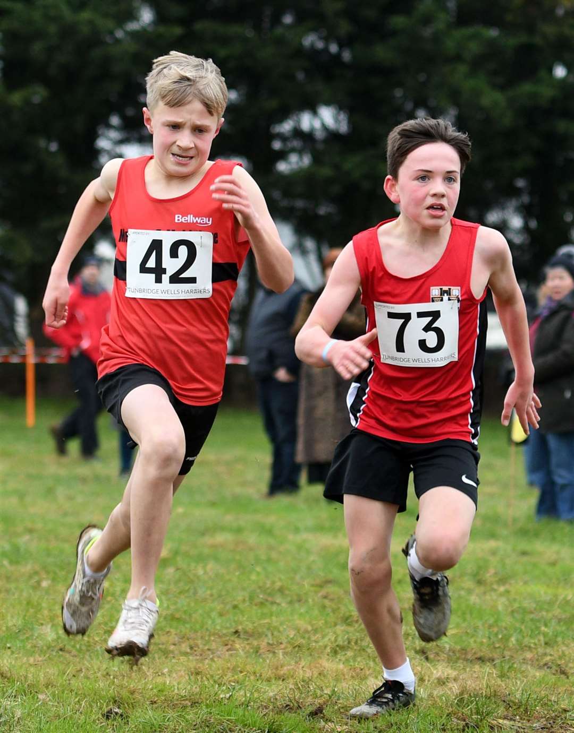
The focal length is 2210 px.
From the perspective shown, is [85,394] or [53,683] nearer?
[53,683]

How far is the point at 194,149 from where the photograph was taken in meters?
8.98

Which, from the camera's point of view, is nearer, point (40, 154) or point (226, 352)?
point (226, 352)

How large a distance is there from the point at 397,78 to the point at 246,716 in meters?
40.3

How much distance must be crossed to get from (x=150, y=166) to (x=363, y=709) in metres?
2.49

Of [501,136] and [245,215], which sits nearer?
[245,215]

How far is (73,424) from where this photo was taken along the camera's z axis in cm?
2697

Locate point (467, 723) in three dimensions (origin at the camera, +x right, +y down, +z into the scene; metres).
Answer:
(0.69, 1.36, 8.43)

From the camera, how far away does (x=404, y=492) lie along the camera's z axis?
8711 mm

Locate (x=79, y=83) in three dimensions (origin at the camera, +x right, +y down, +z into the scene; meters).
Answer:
(-4.52, -6.18, 48.16)

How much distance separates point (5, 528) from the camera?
17.6 metres

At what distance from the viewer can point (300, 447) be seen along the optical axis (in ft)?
69.6

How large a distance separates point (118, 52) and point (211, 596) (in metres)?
33.0

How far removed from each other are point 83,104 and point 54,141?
201 cm

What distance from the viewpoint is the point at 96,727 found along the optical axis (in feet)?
26.5

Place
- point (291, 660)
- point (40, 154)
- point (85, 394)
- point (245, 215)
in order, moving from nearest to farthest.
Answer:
point (245, 215) < point (291, 660) < point (85, 394) < point (40, 154)

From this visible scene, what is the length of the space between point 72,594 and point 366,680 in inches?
53.6

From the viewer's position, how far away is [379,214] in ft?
160

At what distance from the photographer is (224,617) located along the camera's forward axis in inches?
477

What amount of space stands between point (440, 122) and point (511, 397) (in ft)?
4.16

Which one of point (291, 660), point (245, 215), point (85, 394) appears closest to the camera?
point (245, 215)

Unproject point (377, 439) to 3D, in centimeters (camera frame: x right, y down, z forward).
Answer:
(36, 29, 874)

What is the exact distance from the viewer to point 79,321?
82.0 ft
